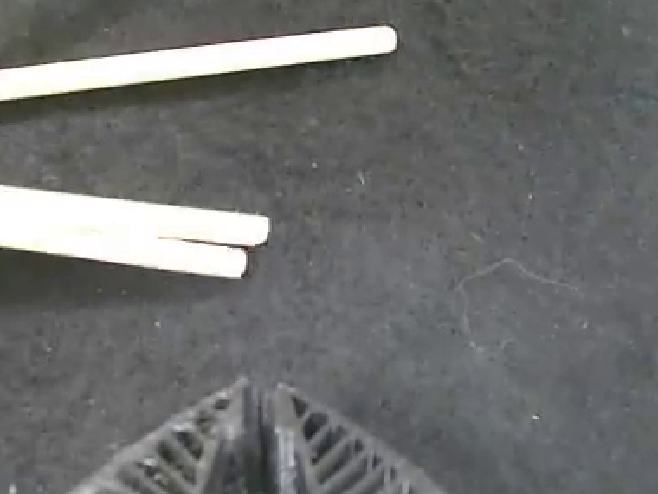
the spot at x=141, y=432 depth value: 150 mm
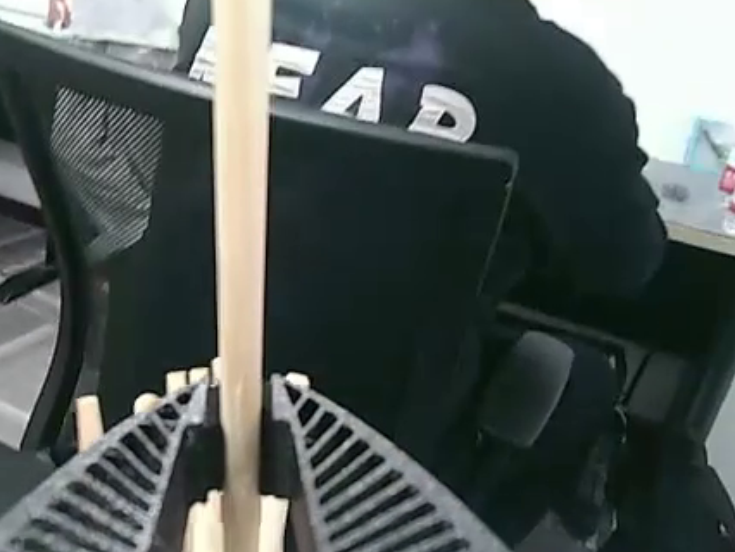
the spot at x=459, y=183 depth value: 505 mm
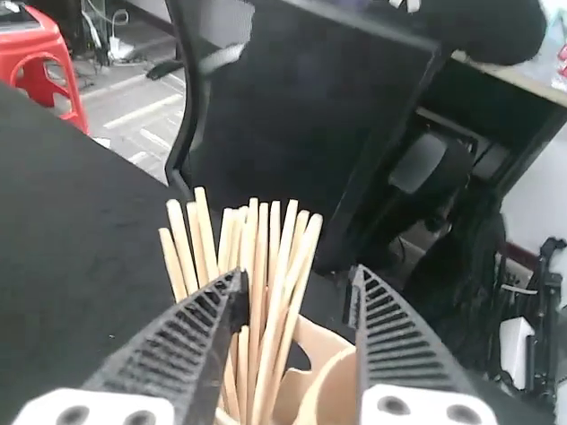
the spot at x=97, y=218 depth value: 408 mm
